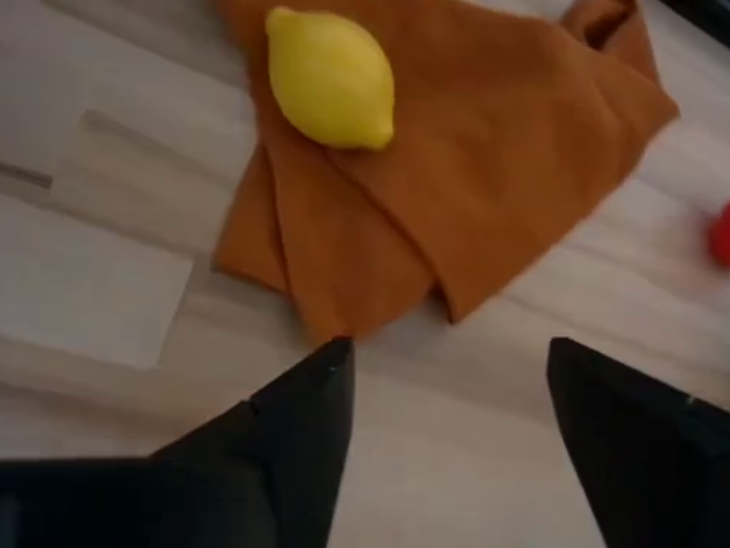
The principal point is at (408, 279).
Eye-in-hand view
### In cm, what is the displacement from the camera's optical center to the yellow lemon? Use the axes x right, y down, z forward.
(-2.7, -7.0, 17.0)

